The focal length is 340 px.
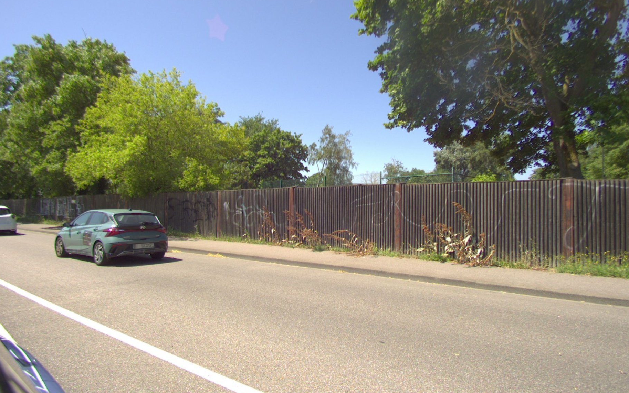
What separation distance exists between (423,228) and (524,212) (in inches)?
96.8

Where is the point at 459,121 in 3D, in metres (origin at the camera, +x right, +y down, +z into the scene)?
(6.63, -3.36, 15.97)

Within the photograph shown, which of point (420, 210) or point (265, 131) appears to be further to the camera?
point (265, 131)

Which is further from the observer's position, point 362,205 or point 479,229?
point 362,205

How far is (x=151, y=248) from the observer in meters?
8.03

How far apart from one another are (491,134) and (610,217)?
9445 mm

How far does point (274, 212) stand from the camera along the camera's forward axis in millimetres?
12841

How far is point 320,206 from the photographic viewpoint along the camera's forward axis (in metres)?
11.7

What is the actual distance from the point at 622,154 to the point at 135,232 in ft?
147

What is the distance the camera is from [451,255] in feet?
30.0

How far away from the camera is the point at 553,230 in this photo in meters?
8.04

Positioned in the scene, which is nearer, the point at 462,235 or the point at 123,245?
the point at 123,245

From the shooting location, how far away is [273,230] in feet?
39.3

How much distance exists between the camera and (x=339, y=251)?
35.7ft

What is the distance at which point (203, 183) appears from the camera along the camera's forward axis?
15.2 metres

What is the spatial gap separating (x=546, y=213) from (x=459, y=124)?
8.64 meters

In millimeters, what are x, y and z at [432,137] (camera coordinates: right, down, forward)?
(5799, -2819, 17042)

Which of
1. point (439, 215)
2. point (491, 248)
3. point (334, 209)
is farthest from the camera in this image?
point (334, 209)

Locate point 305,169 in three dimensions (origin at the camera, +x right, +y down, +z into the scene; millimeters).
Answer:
(-1798, -5405, 70181)

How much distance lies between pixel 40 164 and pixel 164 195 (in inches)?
359

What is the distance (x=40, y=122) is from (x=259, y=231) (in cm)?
1725

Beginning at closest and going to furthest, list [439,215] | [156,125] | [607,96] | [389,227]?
[439,215]
[389,227]
[607,96]
[156,125]

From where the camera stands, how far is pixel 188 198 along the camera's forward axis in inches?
625
